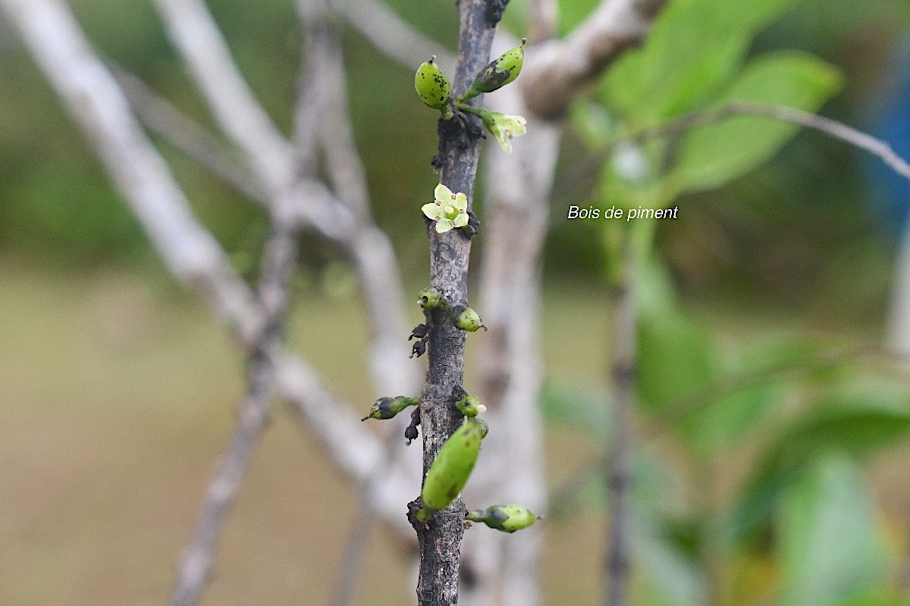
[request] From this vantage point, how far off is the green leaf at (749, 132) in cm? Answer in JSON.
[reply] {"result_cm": 32.2}
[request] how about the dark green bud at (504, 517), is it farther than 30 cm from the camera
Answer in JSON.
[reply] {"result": false}
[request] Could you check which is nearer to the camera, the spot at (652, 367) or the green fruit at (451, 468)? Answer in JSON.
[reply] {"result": "green fruit at (451, 468)"}
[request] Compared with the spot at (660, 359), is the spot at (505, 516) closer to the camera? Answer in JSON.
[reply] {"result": true}
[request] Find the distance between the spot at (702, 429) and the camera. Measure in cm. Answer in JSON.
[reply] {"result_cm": 45.4}
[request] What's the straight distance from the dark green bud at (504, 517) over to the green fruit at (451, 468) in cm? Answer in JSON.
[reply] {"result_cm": 1.8}
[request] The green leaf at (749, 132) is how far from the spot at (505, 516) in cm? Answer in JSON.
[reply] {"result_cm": 18.1}
